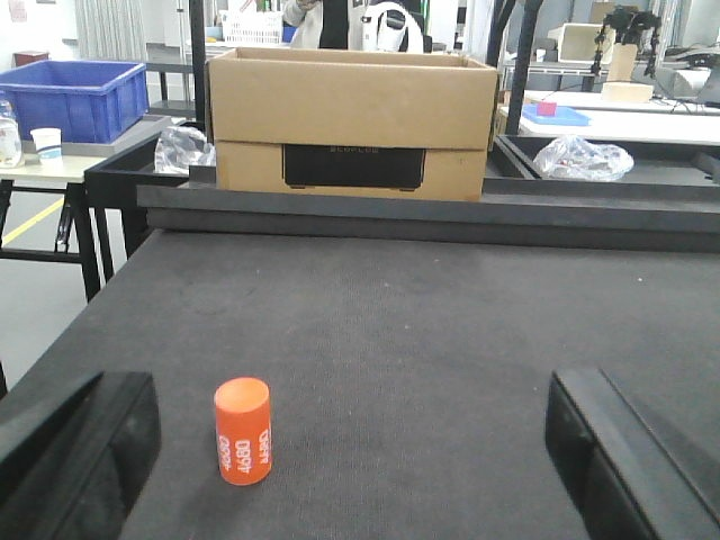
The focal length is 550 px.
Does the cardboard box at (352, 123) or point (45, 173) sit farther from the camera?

That's point (45, 173).

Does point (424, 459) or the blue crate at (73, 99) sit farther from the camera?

That's the blue crate at (73, 99).

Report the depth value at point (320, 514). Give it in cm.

I'd estimate 45.8 centimetres.

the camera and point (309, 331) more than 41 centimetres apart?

Yes.

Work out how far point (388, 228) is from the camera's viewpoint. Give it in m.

0.974 metres from the camera.

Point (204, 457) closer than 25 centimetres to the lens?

No.

